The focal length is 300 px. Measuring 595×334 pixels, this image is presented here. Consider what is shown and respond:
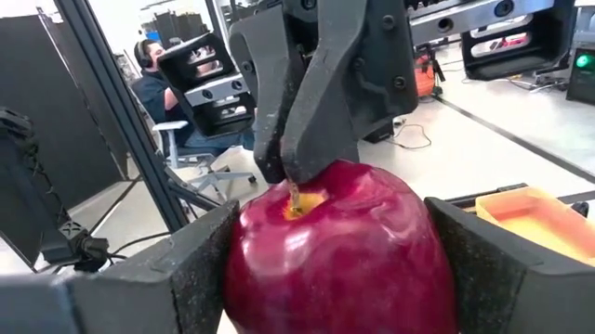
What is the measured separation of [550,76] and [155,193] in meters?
4.12

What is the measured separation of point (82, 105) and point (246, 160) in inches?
74.08

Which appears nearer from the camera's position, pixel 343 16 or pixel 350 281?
pixel 350 281

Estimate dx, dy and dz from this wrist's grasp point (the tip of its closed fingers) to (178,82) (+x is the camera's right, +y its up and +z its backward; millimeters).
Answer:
(-76, 65, -58)

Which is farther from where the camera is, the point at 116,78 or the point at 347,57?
the point at 116,78

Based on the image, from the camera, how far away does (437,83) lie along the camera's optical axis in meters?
4.04

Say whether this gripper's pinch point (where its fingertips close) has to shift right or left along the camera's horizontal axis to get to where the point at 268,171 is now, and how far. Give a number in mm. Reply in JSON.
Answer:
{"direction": "left", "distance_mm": 19}

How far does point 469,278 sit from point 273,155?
63mm

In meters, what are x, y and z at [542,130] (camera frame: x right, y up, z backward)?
(2.042, 0.289, -2.470)

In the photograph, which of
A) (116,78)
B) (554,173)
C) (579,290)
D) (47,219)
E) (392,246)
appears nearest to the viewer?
(579,290)

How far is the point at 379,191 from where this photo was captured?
8.4 cm

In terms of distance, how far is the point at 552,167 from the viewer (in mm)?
2026

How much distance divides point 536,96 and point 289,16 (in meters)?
3.90

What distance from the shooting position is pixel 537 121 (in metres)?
2.62

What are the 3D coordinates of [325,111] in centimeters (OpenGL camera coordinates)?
(0.9, 1.6, -9.0)

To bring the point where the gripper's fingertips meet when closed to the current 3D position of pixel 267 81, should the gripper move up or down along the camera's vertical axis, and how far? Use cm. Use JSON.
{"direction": "up", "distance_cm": 4.9}

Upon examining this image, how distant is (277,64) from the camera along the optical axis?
11.1 cm

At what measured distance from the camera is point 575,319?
51 mm

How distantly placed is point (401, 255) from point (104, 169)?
4.03m

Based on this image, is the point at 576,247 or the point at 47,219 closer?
the point at 576,247

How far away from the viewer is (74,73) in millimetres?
3095

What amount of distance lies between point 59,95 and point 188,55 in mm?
3690

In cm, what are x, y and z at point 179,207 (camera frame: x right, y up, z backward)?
(-22.6, -8.2, -58.8)

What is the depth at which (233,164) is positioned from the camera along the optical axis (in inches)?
119.62

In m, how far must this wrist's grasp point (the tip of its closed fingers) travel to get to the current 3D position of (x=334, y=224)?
0.04

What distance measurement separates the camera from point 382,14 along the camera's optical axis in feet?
0.34

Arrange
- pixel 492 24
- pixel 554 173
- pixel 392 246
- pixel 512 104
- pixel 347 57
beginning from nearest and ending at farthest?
pixel 392 246 < pixel 347 57 < pixel 492 24 < pixel 554 173 < pixel 512 104
